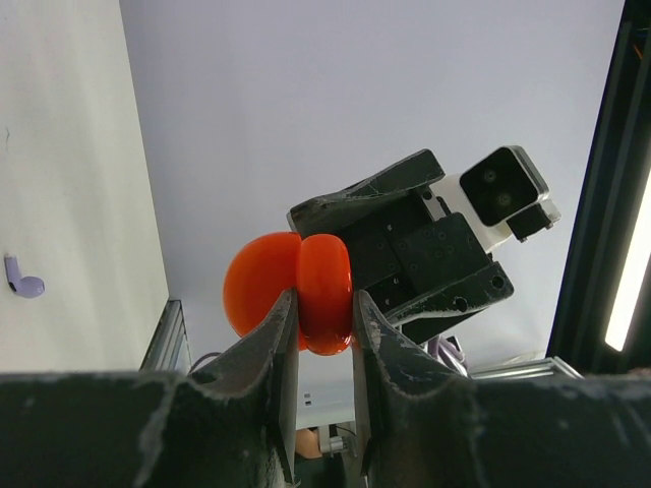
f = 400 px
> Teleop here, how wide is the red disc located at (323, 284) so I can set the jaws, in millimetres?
18 mm
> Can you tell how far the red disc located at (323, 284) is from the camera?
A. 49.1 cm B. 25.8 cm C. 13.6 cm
C
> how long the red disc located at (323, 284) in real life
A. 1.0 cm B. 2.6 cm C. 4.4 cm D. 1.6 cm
C
